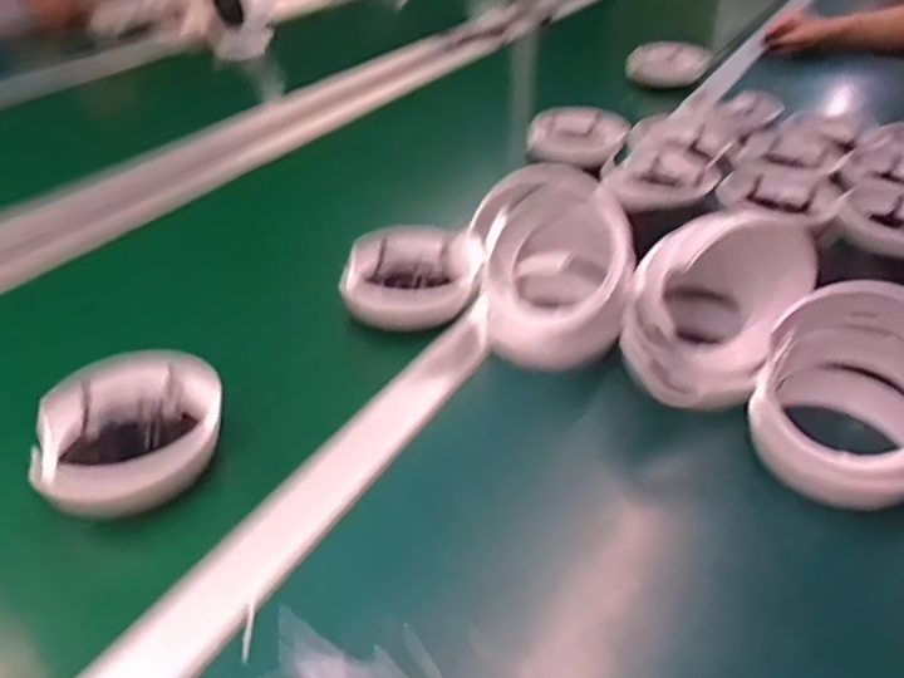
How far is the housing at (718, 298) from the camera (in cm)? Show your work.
Edge pixels: (721, 210), (720, 409)
Actual span ≈ 14.4 cm
Apparent span = √((721 − 720)² + (409 − 210)²) = 199 px
Focal length ≈ 730 px
Distance from the camera = focal length × actual span / apparent span = 730 × 14.4 / 199 = 52.8 cm
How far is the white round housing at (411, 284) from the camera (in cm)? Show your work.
Edge pixels: (339, 280), (478, 280)
Actual span ≈ 12.4 cm
Apparent span = 478 − 339 = 139 px
Distance from the camera = focal length × actual span / apparent span = 730 × 12.4 / 139 = 65.1 cm
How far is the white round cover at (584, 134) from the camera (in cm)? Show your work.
Edge pixels: (529, 124), (623, 142)
Actual span ≈ 11.8 cm
Apparent span = √((623 − 529)² + (142 − 124)²) = 96 px
Distance from the camera = focal length × actual span / apparent span = 730 × 11.8 / 96 = 89.7 cm
